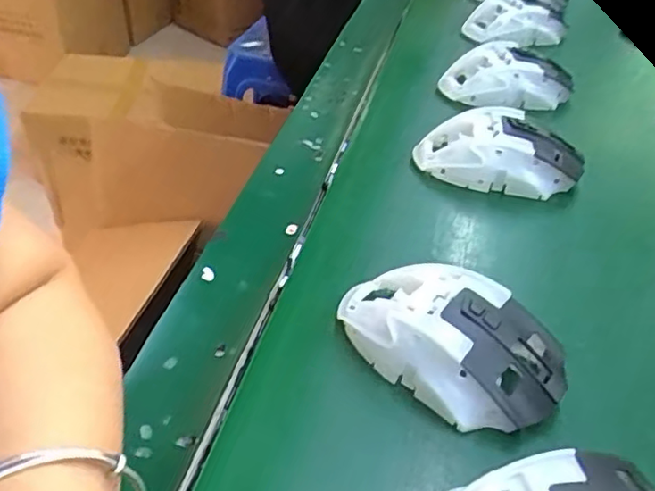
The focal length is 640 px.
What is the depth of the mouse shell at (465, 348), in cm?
31.2
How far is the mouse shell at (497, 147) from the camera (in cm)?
44.9
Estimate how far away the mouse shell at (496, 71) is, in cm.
53.8
